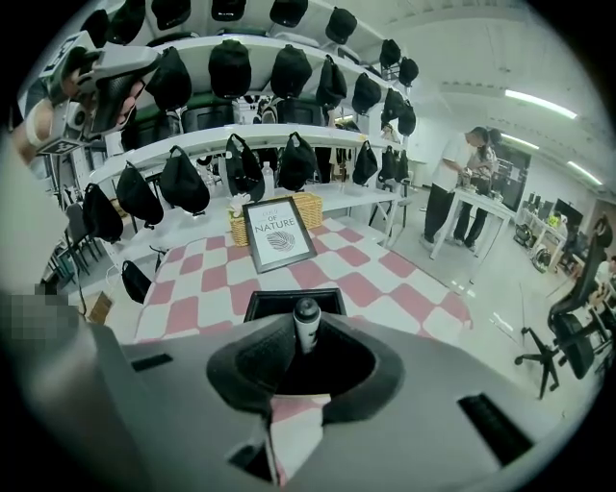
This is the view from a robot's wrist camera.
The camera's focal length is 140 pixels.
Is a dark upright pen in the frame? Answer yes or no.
yes

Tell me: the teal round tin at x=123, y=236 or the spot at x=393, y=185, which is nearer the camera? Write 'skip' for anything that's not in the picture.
skip

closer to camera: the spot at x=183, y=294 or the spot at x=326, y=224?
the spot at x=183, y=294

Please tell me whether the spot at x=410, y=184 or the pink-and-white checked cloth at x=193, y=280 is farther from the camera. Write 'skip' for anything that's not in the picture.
the spot at x=410, y=184

